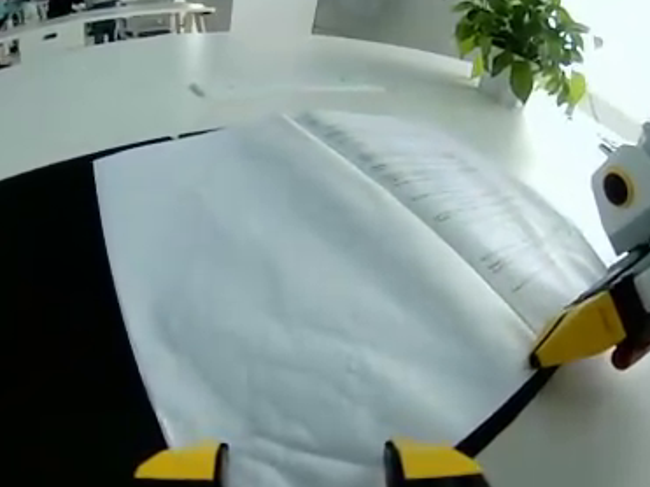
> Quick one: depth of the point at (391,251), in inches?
8.4 inches
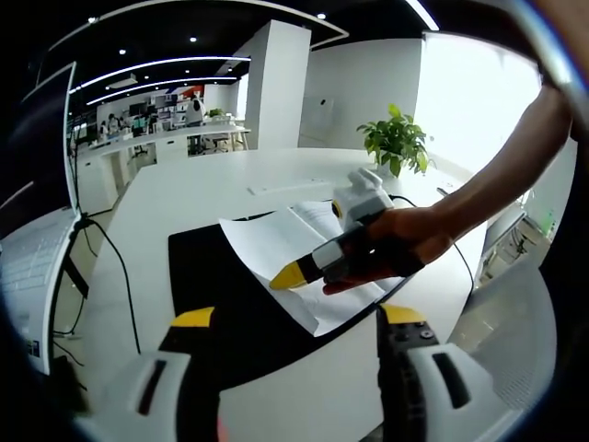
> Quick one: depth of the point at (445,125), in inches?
65.4 inches
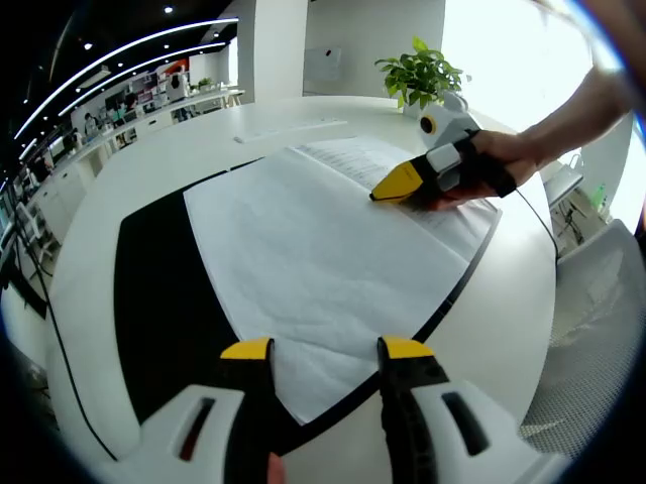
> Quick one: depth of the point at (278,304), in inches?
5.6 inches
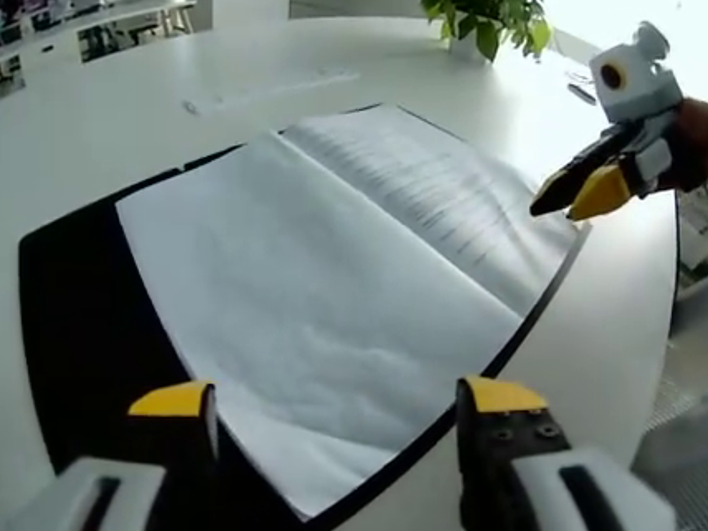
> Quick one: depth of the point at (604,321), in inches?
9.2 inches
